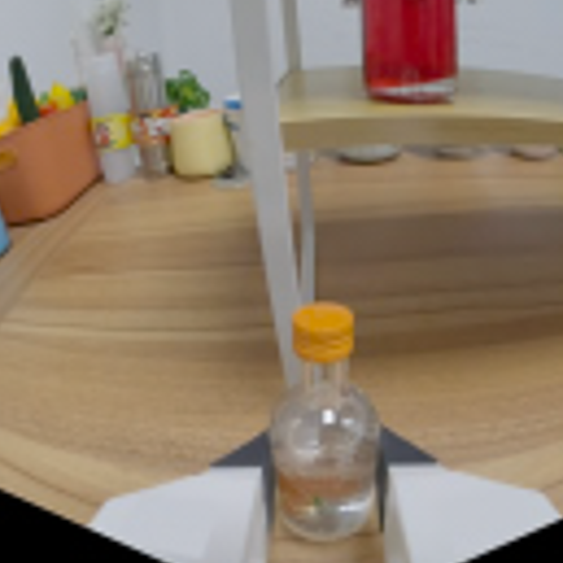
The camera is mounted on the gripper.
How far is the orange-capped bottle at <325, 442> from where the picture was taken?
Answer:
4.0 in
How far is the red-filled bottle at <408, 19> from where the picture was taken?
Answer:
4.1 in
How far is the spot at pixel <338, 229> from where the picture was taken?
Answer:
14.9 in
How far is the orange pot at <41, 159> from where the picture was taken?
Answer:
17.7 in
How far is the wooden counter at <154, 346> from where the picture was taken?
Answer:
10.5 in
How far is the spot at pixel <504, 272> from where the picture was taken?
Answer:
11.2 in
